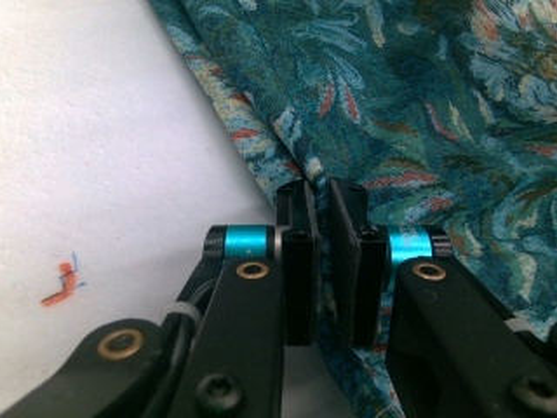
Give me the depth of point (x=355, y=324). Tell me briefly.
About 8.3 centimetres.
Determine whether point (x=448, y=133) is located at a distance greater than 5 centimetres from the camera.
Yes.
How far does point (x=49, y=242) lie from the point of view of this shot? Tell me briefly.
It's roughly 9.9 centimetres from the lens.
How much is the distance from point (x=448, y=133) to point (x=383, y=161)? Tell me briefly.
The distance is about 3.0 centimetres.
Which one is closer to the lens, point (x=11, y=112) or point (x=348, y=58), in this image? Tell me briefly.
That would be point (x=11, y=112).
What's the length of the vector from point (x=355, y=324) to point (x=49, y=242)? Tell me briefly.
I get 8.0 centimetres.
